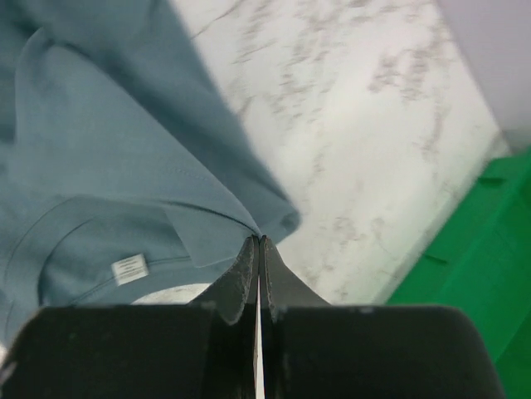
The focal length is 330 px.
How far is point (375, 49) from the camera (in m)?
0.356
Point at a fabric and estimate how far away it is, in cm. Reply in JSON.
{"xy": [128, 160], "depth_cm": 24.8}
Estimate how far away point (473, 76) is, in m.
0.406
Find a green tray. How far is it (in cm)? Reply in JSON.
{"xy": [474, 268], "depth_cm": 43.1}
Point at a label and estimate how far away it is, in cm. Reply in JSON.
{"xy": [129, 269], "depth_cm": 27.8}
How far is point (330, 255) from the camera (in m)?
0.357
